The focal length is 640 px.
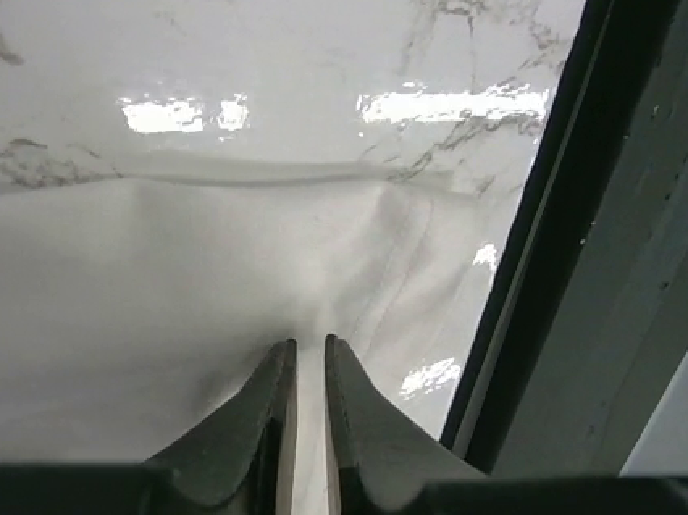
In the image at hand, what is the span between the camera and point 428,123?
0.479 feet

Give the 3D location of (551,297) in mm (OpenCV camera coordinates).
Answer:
(70, 14, 216)

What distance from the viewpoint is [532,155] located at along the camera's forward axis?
173mm

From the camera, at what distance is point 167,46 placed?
0.10 m

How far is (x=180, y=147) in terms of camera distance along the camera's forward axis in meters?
0.11

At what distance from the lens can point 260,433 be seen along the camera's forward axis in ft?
0.30

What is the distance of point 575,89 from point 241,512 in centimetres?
15.0

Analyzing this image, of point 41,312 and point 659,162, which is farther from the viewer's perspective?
point 659,162

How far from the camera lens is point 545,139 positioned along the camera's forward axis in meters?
0.18

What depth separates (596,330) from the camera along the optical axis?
241 mm

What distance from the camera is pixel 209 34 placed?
0.11 meters

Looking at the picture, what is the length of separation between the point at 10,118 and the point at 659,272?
0.23 meters

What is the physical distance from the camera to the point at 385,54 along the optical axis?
0.13 m

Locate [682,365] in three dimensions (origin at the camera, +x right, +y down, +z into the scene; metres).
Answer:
(0.161, 0.052, 0.307)

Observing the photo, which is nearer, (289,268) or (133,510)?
(133,510)

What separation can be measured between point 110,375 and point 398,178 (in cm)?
7.7

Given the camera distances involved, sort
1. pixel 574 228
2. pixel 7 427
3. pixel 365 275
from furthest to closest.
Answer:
pixel 574 228 → pixel 365 275 → pixel 7 427

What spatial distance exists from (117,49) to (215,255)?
4.2 centimetres

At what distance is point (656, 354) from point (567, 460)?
62 millimetres

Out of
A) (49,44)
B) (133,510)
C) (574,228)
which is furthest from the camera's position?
(574,228)

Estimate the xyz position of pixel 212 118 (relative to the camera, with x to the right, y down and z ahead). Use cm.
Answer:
(-2.4, -2.5, 11.5)

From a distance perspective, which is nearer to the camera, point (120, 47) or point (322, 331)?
point (120, 47)

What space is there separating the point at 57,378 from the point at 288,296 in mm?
49
